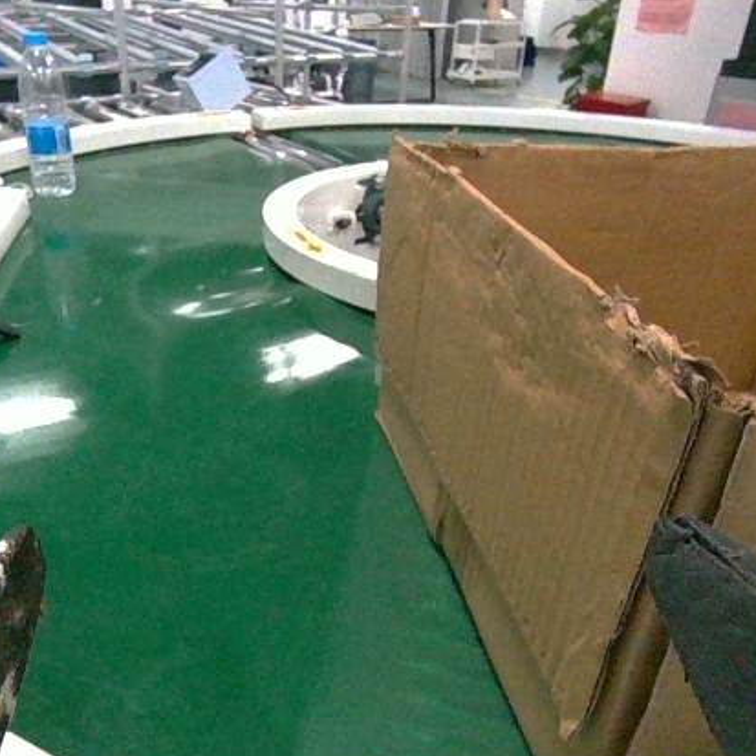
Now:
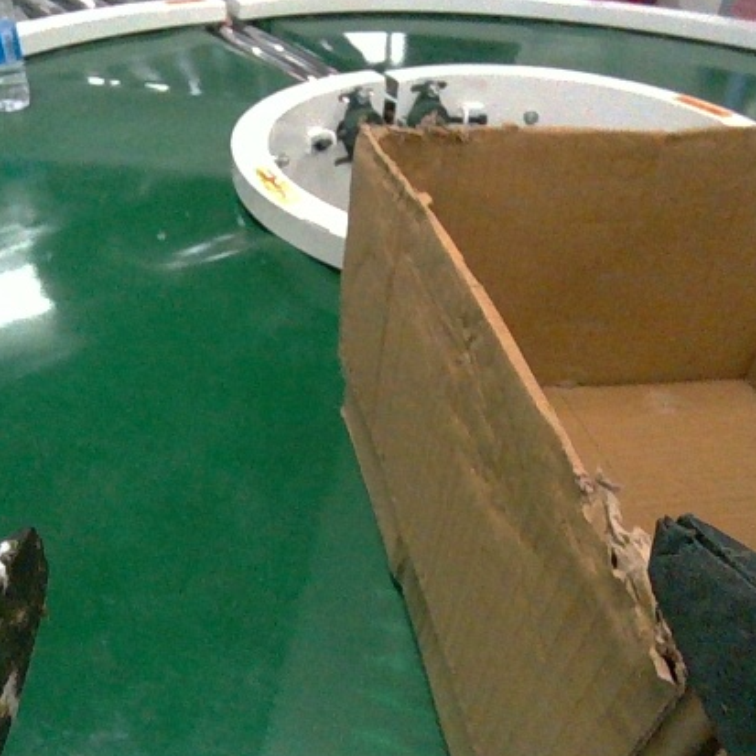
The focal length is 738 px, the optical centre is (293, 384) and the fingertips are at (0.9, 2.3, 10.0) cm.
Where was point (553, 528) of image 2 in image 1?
[583, 357]
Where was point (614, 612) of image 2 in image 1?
[639, 385]
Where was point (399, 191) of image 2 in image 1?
[431, 172]
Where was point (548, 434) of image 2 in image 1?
[573, 283]
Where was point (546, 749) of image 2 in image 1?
[592, 562]
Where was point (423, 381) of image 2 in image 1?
[459, 320]
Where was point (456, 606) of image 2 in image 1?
[500, 502]
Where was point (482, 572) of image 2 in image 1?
[522, 450]
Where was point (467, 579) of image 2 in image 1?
[509, 468]
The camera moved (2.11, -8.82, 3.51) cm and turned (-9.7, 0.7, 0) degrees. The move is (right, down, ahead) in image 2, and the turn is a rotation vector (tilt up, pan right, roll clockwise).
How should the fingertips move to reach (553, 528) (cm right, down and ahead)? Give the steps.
In image 1: (583, 357)
Lens distortion: small
Corrected for the turn = (583, 357) rotated by (9.7, -0.7, 0) degrees = (579, 230)
Disparity in y = 230 - 528 = -298 px
Pixels from centre = 230 - 384 = -154 px
Depth = (focal length · move down - pixels from centre · move ahead) / disparity = (738 · (-8.82) - (-154) · 3.51) / (-298) = (-6509.16 - (-540.54)) / (-298) = -5968.62 / (-298) = 20.0 cm
Right of the camera = (x - centre x) · depth / focal length = (553 - 293) · 20.0 / 738 = 7.0 cm
Down from the camera = (y - centre y) · depth / focal length = (528 - 384) · 20.0 / 738 = 3.9 cm
Offset = (right, down, depth) - fingertips = (7.0, 3.9, 20.0) - (0.9, 2.3, 10.0) = (6.1, 1.6, 10.0) cm
Is that point where the fingertips would close? no
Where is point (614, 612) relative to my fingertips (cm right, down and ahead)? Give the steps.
In image 1: (639, 385)
Lens distortion: small
Corrected for the turn = (639, 385) rotated by (9.7, -0.7, 0) degrees = (633, 259)
Disparity in y = 259 - 612 = -353 px
Pixels from centre = 259 - 384 = -125 px
Depth = (focal length · move down - pixels from centre · move ahead) / disparity = (738 · (-8.82) - (-125) · 3.51) / (-353) = (-6509.16 - (-438.75)) / (-353) = -6070.41 / (-353) = 17.2 cm
Right of the camera = (x - centre x) · depth / focal length = (614 - 293) · 17.2 / 738 = 7.5 cm
Down from the camera = (y - centre y) · depth / focal length = (612 - 384) · 17.2 / 738 = 5.3 cm
Offset = (right, down, depth) - fingertips = (7.5, 5.3, 17.2) - (0.9, 2.3, 10.0) = (6.6, 3.0, 7.2) cm
Is that point where the fingertips would close? no
